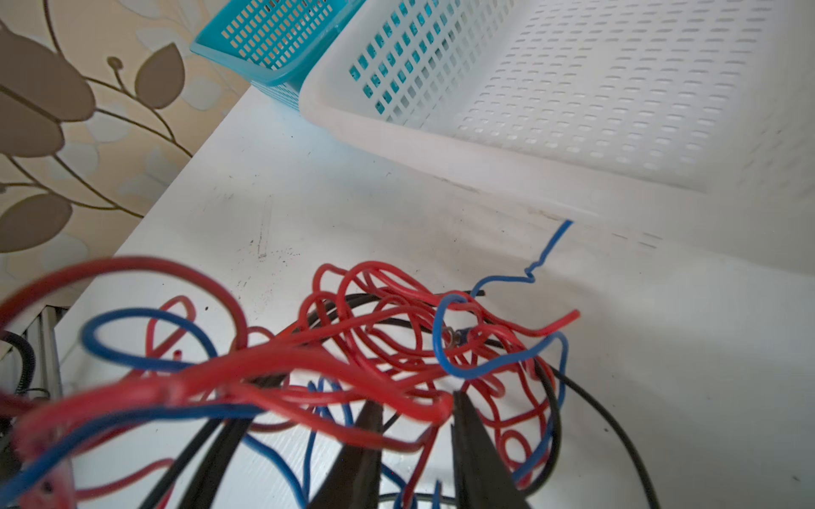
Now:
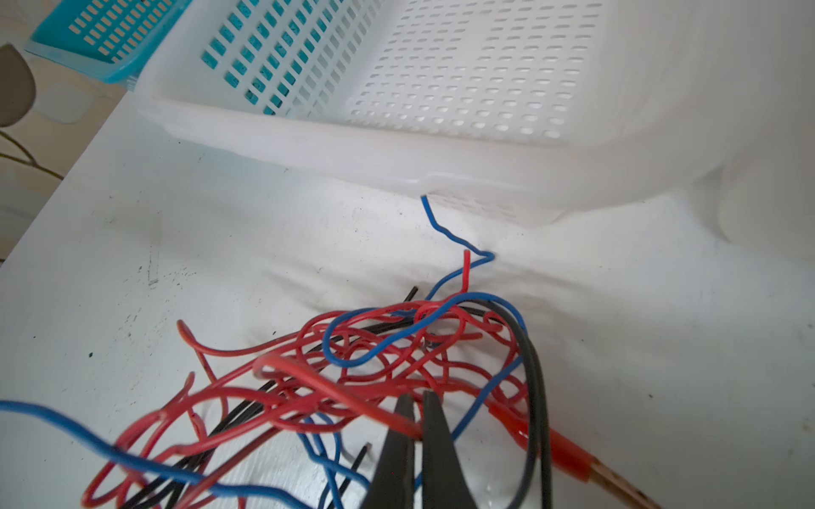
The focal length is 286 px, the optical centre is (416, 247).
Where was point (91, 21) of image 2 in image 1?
[238, 28]
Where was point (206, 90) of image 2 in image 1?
[349, 99]
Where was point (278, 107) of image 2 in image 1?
[398, 117]
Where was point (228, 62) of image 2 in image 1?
[368, 76]
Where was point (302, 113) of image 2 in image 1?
[416, 123]
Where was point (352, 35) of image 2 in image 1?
[468, 55]
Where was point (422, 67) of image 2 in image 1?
[535, 90]
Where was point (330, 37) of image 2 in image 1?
[450, 55]
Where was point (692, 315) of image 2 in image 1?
out of view
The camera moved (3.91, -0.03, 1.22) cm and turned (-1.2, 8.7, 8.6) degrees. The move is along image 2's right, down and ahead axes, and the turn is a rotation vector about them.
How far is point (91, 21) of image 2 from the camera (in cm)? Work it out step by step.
Same point in image 1: (238, 28)
Lens distortion: small, but non-square pixels can throw off triangulation
Depth ~ 36.3 cm
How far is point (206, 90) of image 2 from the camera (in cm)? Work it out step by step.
Same point in image 1: (349, 99)
Lens distortion: small, but non-square pixels can throw off triangulation
Depth ~ 17.9 cm
